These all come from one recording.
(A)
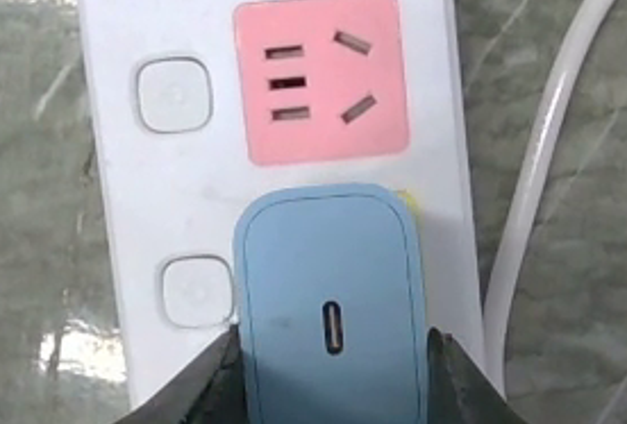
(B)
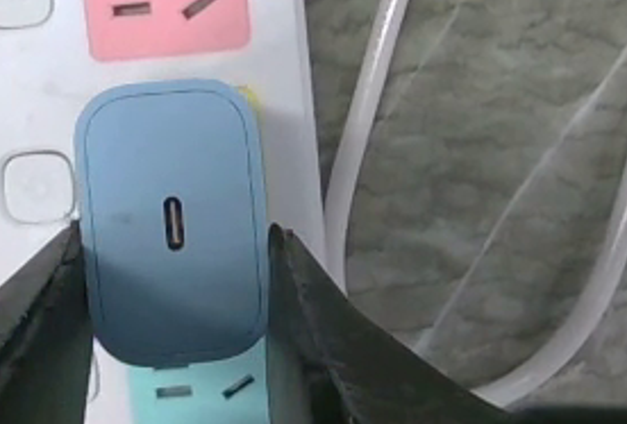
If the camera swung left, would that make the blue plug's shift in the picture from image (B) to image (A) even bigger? Yes
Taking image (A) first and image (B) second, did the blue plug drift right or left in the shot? Left
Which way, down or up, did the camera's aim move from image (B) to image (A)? Up
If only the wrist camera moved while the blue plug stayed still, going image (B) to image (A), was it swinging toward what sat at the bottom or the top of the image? The top
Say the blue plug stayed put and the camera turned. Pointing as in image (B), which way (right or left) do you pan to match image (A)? Left
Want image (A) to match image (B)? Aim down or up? Down
